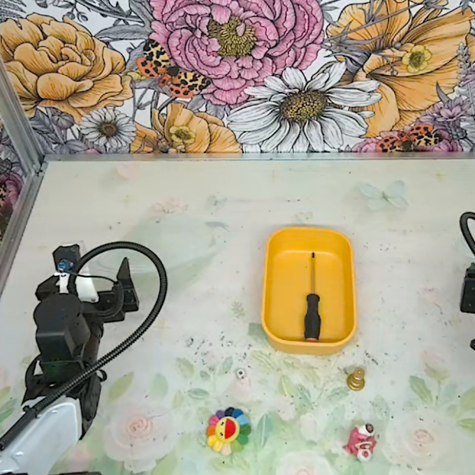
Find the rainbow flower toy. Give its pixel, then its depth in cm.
(228, 429), 82.9 cm
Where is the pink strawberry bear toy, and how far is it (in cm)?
(362, 442), 79.4 cm
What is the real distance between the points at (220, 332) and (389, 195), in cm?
48.4
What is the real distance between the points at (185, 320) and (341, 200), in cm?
42.3
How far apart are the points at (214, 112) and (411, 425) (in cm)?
74.3
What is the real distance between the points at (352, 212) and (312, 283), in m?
0.211
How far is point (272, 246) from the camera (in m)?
1.009
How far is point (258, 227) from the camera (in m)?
1.114
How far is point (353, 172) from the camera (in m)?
1.221
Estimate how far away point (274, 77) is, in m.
1.112
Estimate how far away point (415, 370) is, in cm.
91.5
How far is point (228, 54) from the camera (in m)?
1.071
